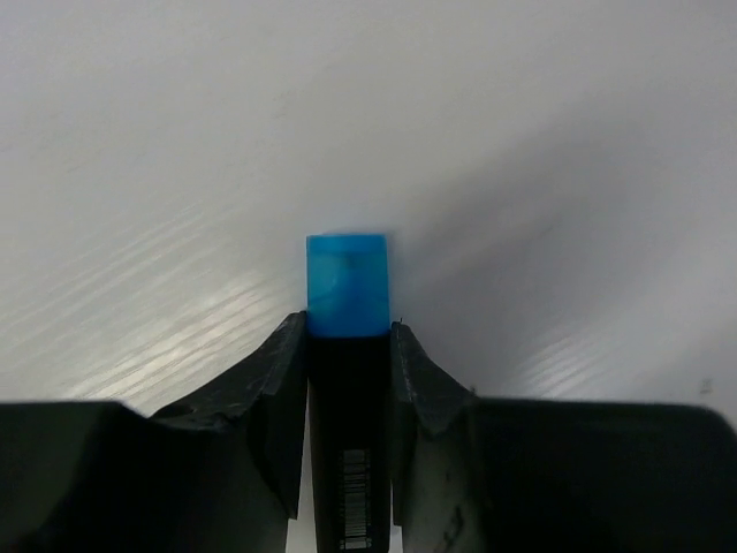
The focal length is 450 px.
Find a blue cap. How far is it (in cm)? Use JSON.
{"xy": [346, 283], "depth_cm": 13.6}
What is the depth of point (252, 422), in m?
0.070
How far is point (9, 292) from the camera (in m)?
0.148
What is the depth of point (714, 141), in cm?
15.9
